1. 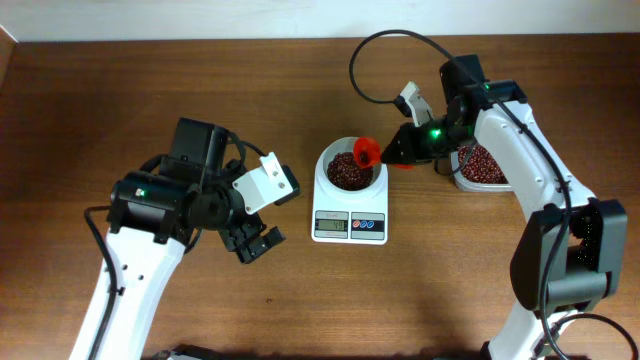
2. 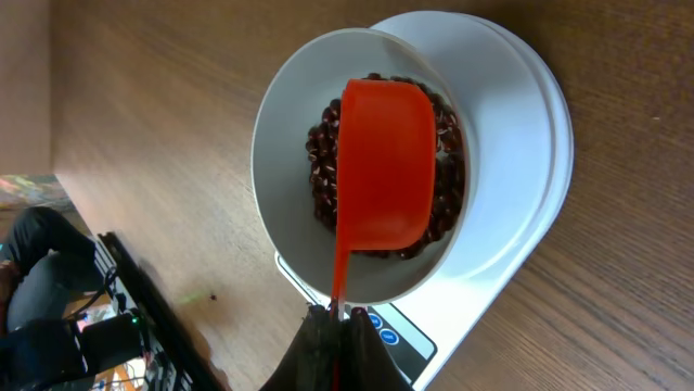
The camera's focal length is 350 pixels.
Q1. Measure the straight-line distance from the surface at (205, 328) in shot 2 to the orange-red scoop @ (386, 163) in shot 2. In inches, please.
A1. I get 16.1 inches.

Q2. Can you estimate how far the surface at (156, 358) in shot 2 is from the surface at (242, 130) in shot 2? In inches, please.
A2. approx 13.2 inches

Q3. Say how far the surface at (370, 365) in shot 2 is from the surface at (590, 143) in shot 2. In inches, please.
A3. The distance is about 6.4 inches.

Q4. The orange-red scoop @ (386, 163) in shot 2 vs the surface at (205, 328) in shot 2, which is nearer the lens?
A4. The orange-red scoop @ (386, 163) in shot 2 sits closer.

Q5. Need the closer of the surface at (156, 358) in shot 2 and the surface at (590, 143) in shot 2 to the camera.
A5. Pretty sure it's the surface at (590, 143) in shot 2.

